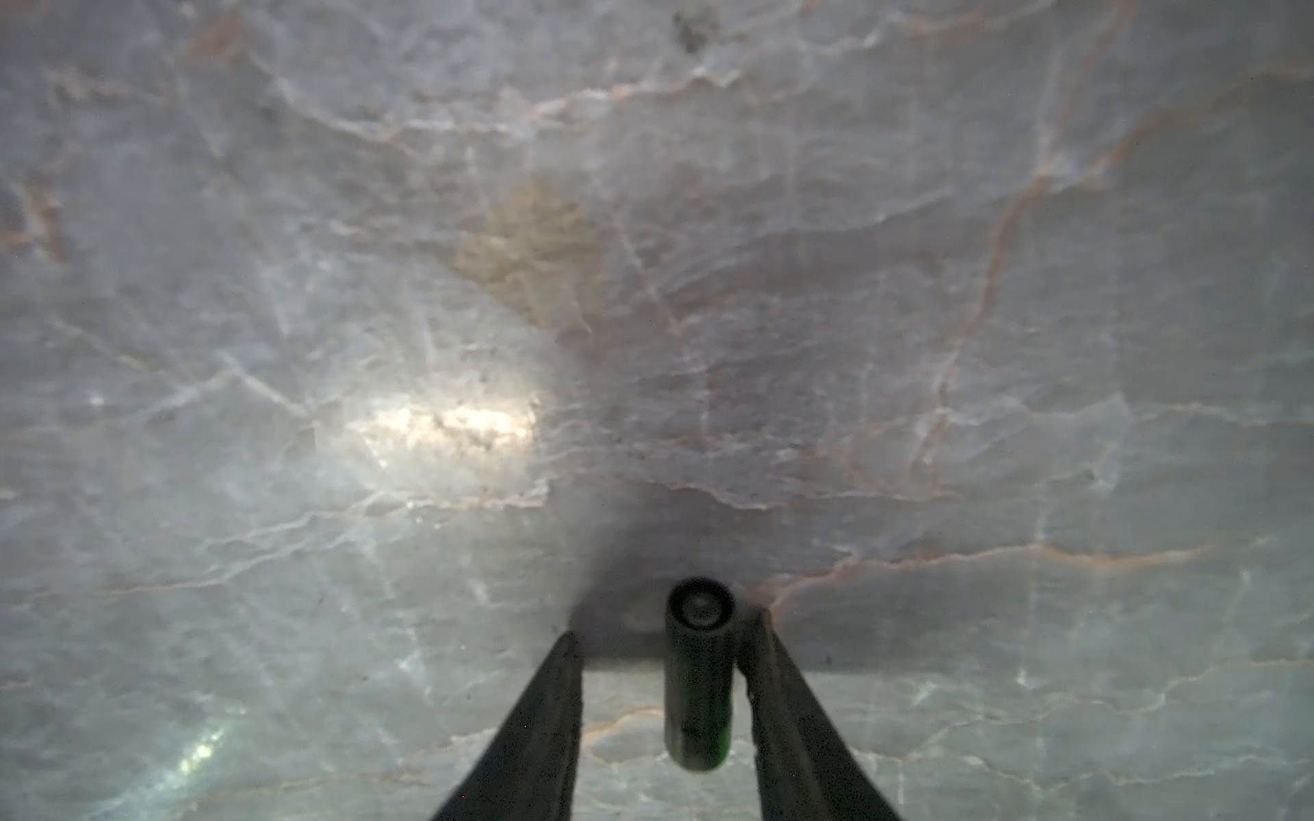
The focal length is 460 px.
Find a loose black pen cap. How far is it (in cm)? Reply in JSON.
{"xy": [700, 676], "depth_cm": 9.0}
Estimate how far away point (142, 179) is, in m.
0.064
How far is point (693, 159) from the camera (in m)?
0.062
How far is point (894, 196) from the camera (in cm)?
6.4
